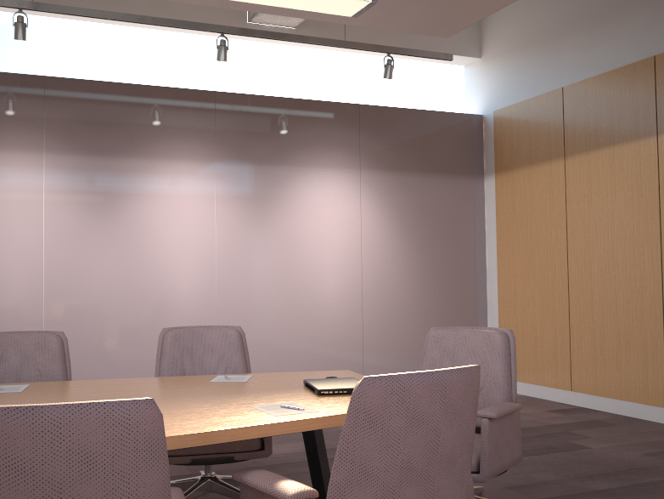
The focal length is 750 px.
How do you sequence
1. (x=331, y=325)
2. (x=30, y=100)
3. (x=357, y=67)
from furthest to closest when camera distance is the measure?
(x=357, y=67)
(x=331, y=325)
(x=30, y=100)

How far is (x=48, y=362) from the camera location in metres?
3.87

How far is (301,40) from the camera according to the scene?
620 cm

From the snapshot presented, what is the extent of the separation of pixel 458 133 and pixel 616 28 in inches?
81.6

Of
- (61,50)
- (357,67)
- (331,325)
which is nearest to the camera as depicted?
(61,50)

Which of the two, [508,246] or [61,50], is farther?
[508,246]

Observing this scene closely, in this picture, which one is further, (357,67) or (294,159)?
(357,67)

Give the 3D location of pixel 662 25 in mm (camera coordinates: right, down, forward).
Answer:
(2722, -1848, 6311)

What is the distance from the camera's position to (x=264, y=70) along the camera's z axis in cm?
778

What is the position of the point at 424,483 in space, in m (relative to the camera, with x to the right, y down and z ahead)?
(0.26, 0.65, 2.10)

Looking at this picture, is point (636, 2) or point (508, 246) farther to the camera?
point (508, 246)

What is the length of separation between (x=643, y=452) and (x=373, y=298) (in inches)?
127

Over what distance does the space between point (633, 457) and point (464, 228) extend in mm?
3670

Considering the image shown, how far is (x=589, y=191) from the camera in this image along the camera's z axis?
703cm

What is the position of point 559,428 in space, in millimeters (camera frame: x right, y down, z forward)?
(1827, 1431, 6126)

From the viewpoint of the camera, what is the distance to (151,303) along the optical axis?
6859 millimetres

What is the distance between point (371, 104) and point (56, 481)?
6753 millimetres

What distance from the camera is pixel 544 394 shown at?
7582 mm

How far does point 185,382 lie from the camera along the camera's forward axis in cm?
339

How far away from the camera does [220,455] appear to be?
371 centimetres

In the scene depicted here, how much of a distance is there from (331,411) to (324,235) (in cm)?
507

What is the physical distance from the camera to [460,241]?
8319mm

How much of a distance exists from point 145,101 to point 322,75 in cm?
205
